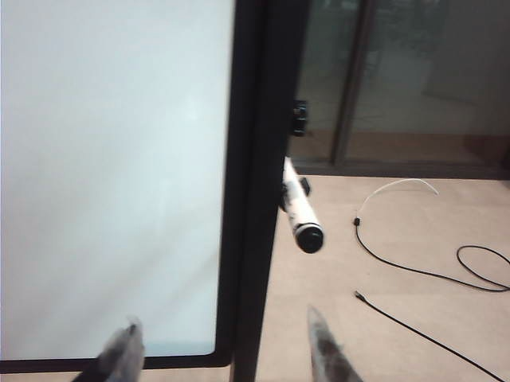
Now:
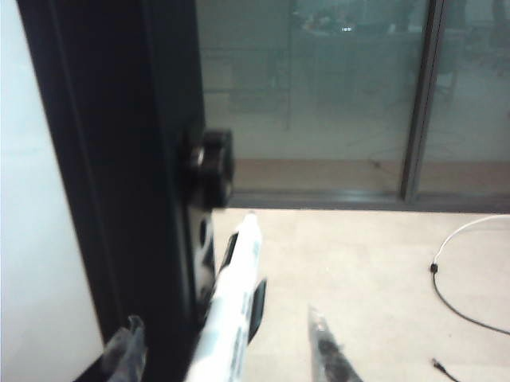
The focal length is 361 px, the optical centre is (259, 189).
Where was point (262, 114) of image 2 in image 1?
hidden
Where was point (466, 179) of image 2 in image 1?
[385, 147]
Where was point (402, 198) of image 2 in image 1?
[332, 164]
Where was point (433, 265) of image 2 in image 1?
[356, 219]
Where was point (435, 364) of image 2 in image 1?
[357, 295]
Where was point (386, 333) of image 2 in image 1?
[319, 274]
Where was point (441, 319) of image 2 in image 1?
[362, 261]
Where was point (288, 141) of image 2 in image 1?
hidden
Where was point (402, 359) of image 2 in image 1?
[331, 293]
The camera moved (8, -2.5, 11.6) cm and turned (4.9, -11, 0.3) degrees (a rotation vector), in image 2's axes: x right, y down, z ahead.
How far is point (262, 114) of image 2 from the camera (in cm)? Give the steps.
In image 1: hidden, so can't triangulate
Depth by eye ≈ 170.3 cm
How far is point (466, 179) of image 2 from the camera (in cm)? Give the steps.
In image 1: (385, 147)
Lens distortion: small
With the camera's turn undone = (385, 147) rotated by (-4.9, 11, -0.3) degrees = (468, 175)
Disparity in y = 175 − 179 = -4 px, too small to triangulate
Depth by eye ≈ 179.5 cm
